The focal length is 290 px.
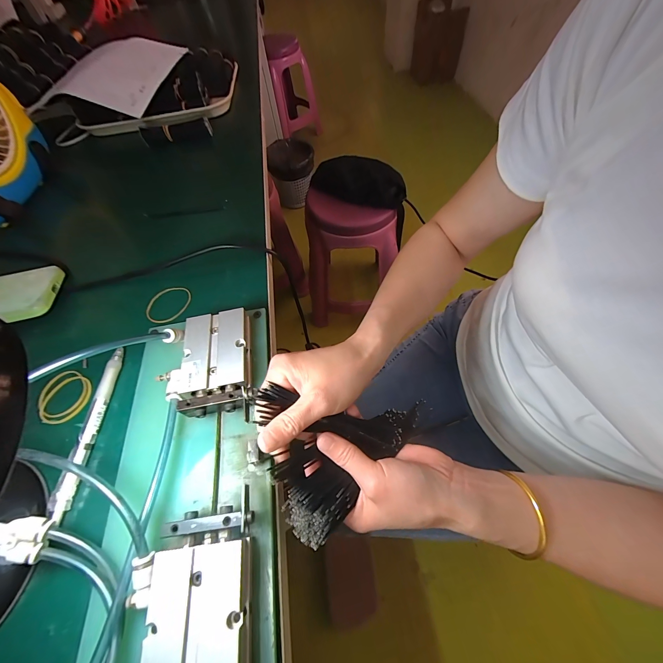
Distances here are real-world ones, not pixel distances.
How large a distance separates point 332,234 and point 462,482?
2.405 feet

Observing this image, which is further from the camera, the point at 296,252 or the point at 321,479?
the point at 296,252

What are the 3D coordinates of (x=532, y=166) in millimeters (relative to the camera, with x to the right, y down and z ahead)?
(147, -121, 211)

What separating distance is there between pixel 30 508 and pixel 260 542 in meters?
0.202

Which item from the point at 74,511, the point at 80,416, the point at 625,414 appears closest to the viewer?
the point at 625,414

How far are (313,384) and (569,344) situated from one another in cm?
18.6

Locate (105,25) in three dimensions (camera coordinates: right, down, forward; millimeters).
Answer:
(-744, -1008, 945)

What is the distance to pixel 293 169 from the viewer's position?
1.377 meters

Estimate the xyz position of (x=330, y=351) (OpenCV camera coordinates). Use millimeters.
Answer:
(-1, 16, 230)

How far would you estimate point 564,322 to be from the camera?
20.3 cm

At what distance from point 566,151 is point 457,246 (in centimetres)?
13.7

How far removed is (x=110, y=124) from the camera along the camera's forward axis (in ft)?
1.709

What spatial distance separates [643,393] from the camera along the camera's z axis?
17.4 cm

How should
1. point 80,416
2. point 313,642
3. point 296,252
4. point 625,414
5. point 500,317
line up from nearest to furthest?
point 625,414 → point 80,416 → point 500,317 → point 313,642 → point 296,252

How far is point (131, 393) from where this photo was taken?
0.266 meters

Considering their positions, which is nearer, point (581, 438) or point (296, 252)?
point (581, 438)

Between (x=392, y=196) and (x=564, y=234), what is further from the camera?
(x=392, y=196)

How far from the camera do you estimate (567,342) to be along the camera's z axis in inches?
8.18

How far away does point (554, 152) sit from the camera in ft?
0.629

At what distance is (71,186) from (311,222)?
1.735 ft

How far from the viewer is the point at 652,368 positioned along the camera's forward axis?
6.55 inches

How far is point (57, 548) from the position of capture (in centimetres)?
18.9

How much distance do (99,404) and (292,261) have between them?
0.959 metres
